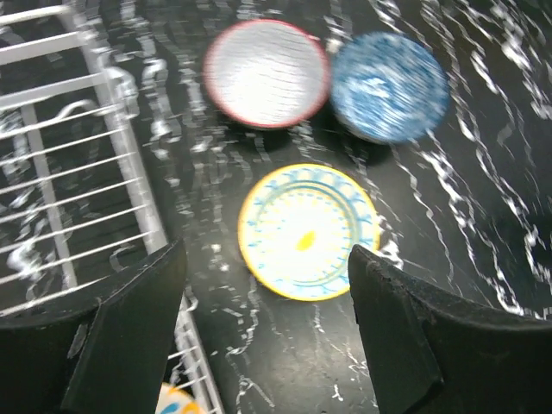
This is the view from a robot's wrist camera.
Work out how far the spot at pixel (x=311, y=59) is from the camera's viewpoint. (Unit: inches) 13.2
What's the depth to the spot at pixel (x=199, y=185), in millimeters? 356
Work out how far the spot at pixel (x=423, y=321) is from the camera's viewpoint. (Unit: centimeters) 7.5
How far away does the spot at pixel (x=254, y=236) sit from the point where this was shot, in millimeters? 300
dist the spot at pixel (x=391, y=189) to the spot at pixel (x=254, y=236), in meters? 0.168
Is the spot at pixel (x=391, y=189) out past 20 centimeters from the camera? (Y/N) Y
